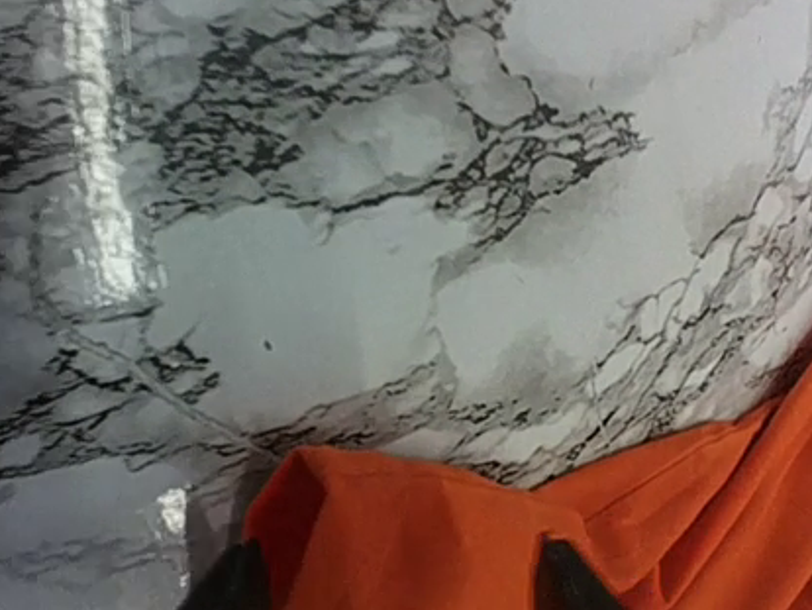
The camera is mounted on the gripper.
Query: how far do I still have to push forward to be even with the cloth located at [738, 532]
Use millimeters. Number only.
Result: 72
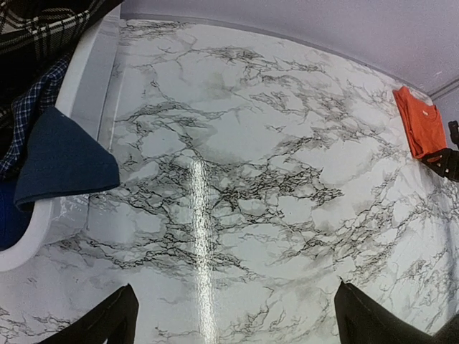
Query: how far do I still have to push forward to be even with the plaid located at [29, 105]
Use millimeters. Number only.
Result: 58
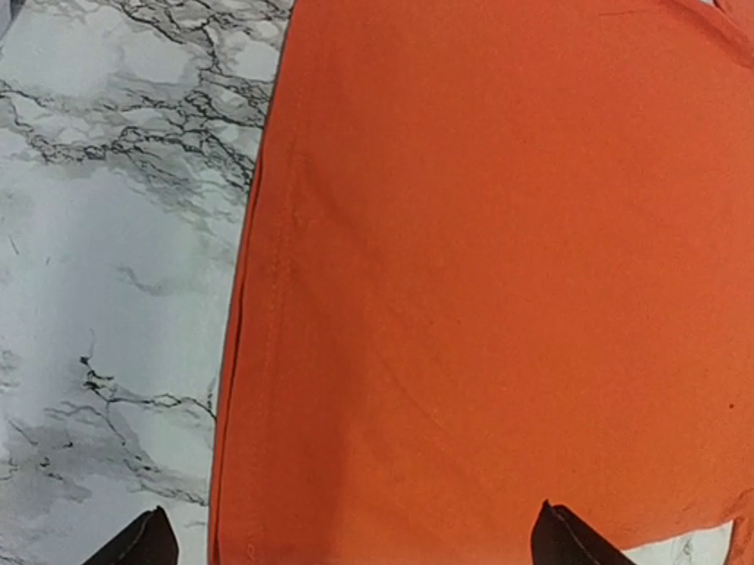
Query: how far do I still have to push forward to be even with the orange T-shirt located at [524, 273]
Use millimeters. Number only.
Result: 147
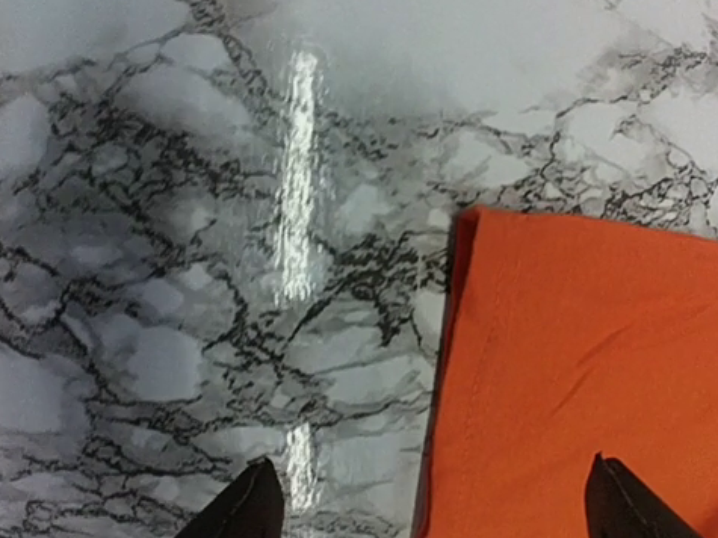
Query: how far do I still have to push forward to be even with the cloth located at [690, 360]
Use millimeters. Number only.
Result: 92
